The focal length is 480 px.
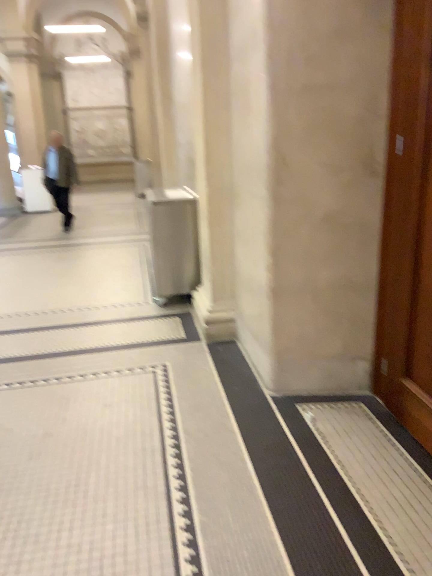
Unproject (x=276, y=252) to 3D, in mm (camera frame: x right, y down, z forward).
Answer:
(335, -192, 2682)

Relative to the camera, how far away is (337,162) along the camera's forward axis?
253cm

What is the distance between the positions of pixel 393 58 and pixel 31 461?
2669 mm

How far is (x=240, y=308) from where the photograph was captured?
11.3ft

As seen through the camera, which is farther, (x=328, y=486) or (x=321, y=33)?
(x=321, y=33)

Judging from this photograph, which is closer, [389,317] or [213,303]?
[389,317]

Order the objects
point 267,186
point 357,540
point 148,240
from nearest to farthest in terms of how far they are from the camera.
point 357,540
point 267,186
point 148,240

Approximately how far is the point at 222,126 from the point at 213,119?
0.18 meters

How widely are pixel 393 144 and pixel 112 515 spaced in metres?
2.19

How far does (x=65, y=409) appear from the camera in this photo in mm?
2871

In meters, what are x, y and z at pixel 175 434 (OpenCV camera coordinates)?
(-0.22, 0.79, 2.57)

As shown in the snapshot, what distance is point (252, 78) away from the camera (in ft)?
8.84

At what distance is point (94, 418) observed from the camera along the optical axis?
276 centimetres

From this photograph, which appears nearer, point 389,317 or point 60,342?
point 389,317

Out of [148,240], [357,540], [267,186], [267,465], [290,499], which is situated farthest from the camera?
[148,240]

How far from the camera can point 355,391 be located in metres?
2.91

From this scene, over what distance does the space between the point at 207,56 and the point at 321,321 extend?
2161 millimetres

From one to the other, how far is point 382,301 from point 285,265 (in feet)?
1.88

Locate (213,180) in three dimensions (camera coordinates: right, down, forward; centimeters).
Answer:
(-2, -81, 367)

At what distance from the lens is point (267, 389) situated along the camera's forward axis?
298 centimetres

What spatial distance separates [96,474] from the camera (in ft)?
7.49

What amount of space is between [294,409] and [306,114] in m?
1.62

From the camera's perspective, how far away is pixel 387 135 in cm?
247
